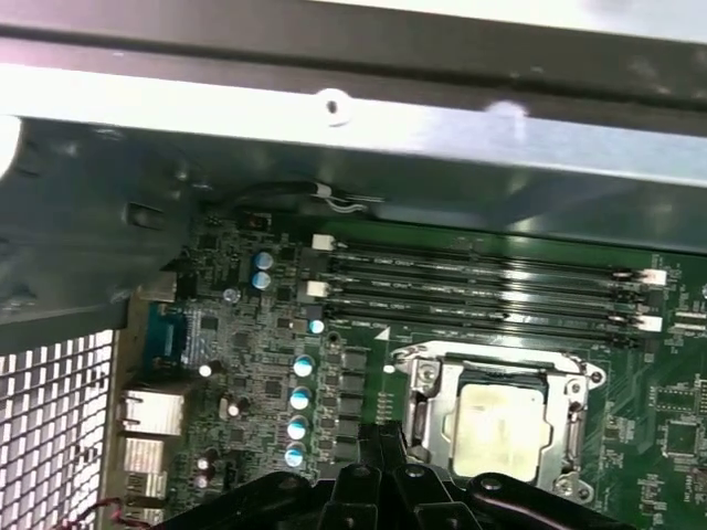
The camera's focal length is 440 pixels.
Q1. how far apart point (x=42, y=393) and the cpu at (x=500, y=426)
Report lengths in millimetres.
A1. The estimated distance from the cpu at (x=500, y=426) to point (x=42, y=393) is 179 mm.

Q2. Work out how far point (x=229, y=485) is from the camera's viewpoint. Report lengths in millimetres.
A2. The estimated depth of point (x=229, y=485) from the camera is 200 mm.

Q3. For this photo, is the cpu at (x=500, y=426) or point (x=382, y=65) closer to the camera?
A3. When the cpu at (x=500, y=426) and point (x=382, y=65) are compared by distance to the camera, the closer is point (x=382, y=65).

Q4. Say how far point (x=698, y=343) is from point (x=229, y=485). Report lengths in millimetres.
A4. The estimated distance from point (x=229, y=485) to point (x=698, y=343) is 233 mm.

